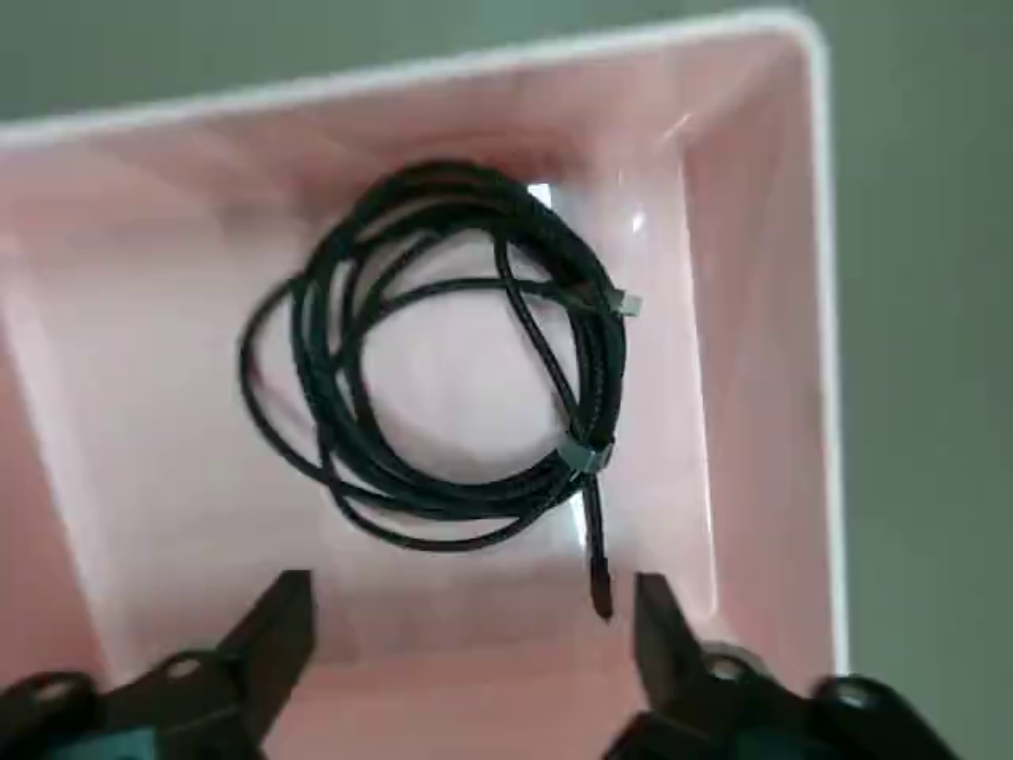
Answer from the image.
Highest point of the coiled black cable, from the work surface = 18 mm.
